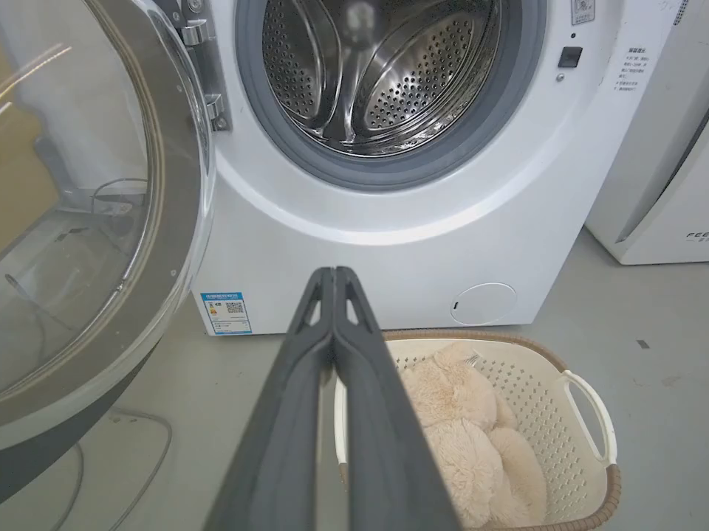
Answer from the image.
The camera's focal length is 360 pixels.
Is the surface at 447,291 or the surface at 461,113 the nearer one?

the surface at 461,113

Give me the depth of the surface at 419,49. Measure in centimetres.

about 70.6 centimetres

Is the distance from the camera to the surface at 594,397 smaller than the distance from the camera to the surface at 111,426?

yes

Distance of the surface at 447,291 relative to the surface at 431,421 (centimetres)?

about 22.7 centimetres

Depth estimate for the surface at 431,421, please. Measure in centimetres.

about 46.1 centimetres

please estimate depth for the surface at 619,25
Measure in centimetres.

about 36.9 centimetres

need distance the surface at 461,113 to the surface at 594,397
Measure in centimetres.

about 38.7 centimetres

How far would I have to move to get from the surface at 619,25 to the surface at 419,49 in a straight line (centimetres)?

about 41.0 centimetres

